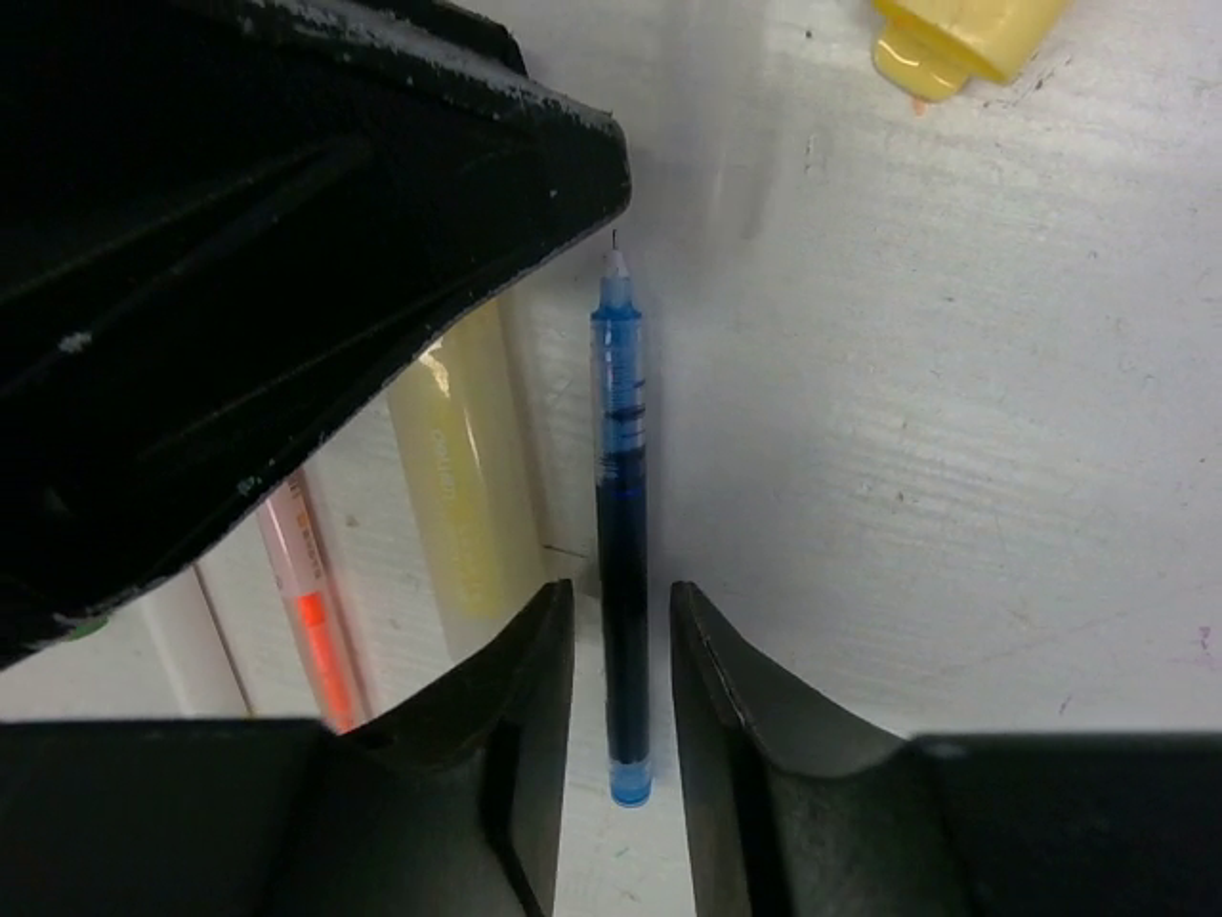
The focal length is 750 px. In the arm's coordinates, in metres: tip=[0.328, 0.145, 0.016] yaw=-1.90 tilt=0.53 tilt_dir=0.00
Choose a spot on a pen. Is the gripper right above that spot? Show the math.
Pen: at (623, 554)
Spot straight below the gripper: (619, 560)
Gap right in the image ≈ 0.002 m
Gap up in the image ≈ 0.004 m
Image right, in the arm's axes = (cos(yaw), sin(yaw)) = (cos(-1.90), sin(-1.90)) = (-0.323, -0.946)
Image up, in the arm's axes = (-sin(yaw), cos(yaw)) = (0.946, -0.323)
Move = gap right · image right + gap up · image up = 0.002 · (-0.323, -0.946) + 0.004 · (0.946, -0.323) = (0.003, -0.003) m
New position = tip + move = (0.328, 0.145) + (0.003, -0.003) = (0.331, 0.142) m
Distance to move = √(0.003² + (-0.003)²) = 0.004 m
Lined up (within 0.02 m)? 0.004 < 0.02, so yes
